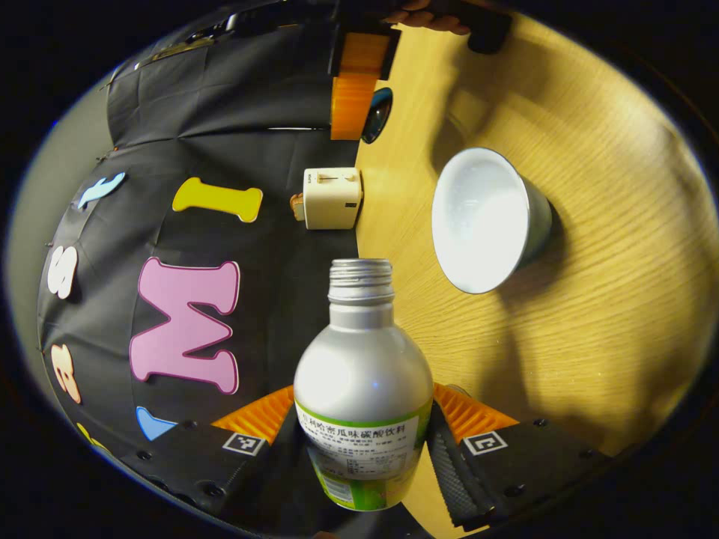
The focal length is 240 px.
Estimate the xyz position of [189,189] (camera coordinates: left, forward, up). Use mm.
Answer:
(501, 537, 269)

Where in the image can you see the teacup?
(485, 218)

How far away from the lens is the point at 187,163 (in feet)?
1.785

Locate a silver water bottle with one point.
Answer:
(363, 358)

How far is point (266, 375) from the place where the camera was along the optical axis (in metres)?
0.400

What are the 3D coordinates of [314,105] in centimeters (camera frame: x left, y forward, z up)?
(15.0, 60.8, 61.9)

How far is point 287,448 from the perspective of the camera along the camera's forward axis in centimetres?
6.3

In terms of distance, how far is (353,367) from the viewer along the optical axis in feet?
0.252

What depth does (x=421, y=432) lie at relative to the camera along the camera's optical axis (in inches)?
3.06

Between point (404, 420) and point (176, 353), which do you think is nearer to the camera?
point (404, 420)

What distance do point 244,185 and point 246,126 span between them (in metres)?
0.262

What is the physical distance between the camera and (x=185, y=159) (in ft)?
1.782

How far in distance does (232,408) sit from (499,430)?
0.461 metres

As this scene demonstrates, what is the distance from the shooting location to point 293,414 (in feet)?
0.291

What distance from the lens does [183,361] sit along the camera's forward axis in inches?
13.53

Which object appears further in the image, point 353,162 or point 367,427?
point 353,162

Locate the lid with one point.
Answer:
(378, 114)

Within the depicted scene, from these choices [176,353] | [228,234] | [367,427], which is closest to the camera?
[367,427]

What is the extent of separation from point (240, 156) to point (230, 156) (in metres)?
0.037

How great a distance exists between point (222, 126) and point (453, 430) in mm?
938
